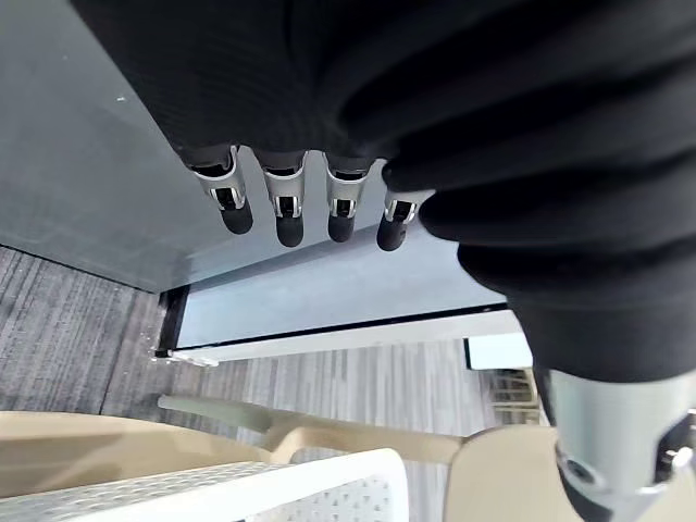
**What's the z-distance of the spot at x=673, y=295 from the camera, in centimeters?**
Somewhere near 5.5 centimeters.

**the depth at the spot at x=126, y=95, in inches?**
Maybe 10.2 inches.

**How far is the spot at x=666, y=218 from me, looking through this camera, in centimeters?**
Approximately 4.8 centimeters.

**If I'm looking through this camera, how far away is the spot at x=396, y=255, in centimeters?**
The camera is 40.5 centimeters from the spot at x=396, y=255.

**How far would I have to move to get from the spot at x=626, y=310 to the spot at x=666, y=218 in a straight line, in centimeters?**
About 2.2 centimeters, straight-line.

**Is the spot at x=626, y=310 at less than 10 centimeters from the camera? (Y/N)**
Y

